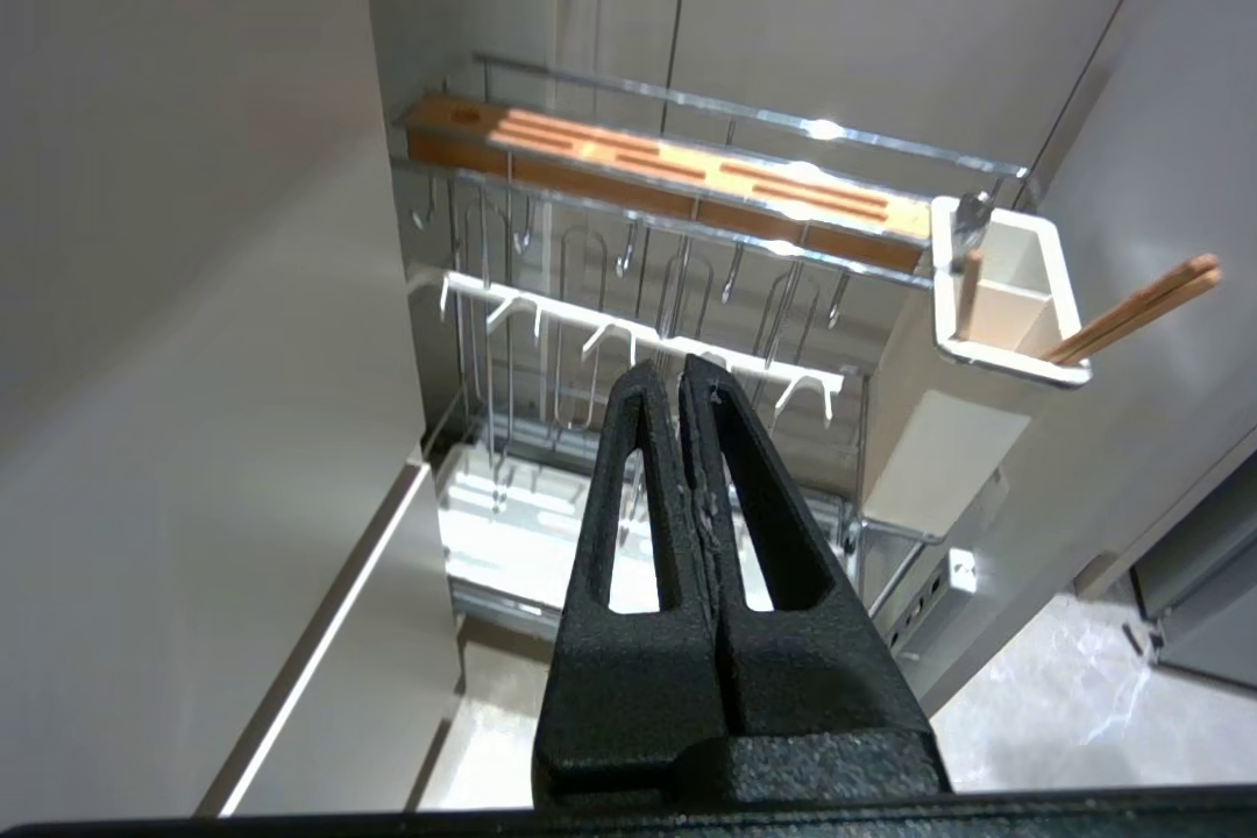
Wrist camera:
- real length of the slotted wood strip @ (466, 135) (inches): 13.8
